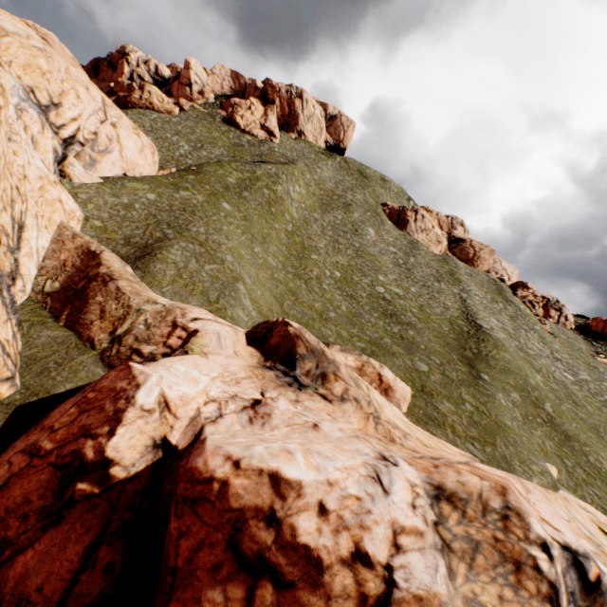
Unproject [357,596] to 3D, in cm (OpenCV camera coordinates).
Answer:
(116, 636, 659)

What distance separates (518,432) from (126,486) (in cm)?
2556

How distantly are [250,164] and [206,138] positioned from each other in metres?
19.8

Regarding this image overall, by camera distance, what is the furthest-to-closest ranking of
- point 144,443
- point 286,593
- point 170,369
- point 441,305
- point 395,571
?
point 441,305
point 170,369
point 144,443
point 395,571
point 286,593

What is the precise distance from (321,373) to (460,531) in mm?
9414

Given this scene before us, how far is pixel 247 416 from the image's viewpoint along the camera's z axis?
12.4m

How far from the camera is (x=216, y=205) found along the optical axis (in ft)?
97.7

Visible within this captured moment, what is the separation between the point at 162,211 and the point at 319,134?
64568 mm

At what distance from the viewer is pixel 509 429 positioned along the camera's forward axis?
73.9 feet

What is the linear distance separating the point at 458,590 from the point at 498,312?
44602mm

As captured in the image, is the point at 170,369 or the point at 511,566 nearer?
the point at 511,566

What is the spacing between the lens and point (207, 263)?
2227 cm

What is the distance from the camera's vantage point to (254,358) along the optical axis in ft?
58.6

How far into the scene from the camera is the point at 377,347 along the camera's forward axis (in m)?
26.9

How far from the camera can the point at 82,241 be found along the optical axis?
1853 cm

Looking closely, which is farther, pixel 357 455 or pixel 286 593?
pixel 357 455

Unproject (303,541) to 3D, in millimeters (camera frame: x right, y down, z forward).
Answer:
(-11, 5370, 6859)

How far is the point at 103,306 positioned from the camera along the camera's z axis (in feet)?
51.2

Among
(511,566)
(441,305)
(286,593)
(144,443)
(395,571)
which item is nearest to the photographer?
(286,593)

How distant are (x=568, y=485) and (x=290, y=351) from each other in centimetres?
2026

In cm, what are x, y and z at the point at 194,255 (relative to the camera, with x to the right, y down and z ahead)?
(-796, -351, 2225)

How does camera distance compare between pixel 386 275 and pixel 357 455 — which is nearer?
pixel 357 455

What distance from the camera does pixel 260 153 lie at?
60.5 meters
